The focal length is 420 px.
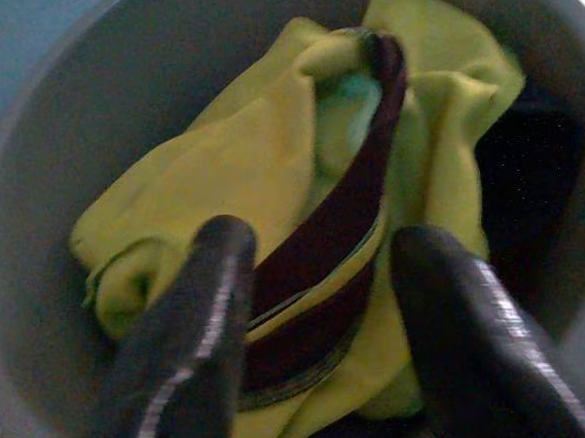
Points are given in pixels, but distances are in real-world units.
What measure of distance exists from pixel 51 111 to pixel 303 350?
227 mm

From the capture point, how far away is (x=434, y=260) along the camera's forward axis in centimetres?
7.9

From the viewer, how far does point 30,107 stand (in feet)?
0.823

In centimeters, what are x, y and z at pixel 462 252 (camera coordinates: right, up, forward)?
(3.2, -0.6, 7.8)

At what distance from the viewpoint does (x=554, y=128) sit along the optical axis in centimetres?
17.0

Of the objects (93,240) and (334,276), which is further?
(93,240)

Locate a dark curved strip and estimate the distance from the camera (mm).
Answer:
(359, 191), 151 mm

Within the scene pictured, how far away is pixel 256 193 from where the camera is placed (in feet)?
0.607

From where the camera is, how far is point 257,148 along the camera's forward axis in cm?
19.2

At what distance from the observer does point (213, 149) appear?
0.203 m

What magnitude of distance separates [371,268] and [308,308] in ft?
0.090

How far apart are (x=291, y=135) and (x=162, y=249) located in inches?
3.17

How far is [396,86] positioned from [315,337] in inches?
3.82

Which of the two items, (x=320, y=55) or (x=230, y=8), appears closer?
(x=320, y=55)

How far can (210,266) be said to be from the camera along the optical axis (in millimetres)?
74

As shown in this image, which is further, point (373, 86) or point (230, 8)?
point (230, 8)

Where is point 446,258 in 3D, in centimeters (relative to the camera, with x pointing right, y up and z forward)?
(2.9, -0.7, 7.7)

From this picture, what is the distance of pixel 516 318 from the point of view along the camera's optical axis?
0.062 meters
